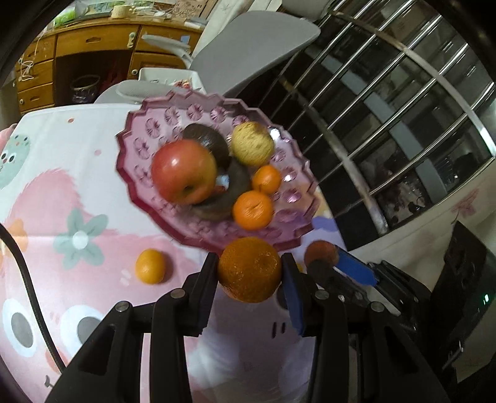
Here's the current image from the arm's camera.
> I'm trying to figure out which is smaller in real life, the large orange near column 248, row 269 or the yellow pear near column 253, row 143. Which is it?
large orange
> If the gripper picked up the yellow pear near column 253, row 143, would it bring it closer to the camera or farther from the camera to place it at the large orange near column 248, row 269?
closer
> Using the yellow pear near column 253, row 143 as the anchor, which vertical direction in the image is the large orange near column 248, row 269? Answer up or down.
down
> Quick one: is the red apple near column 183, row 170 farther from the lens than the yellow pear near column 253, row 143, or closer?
closer
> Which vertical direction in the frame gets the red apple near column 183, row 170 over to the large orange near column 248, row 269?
down
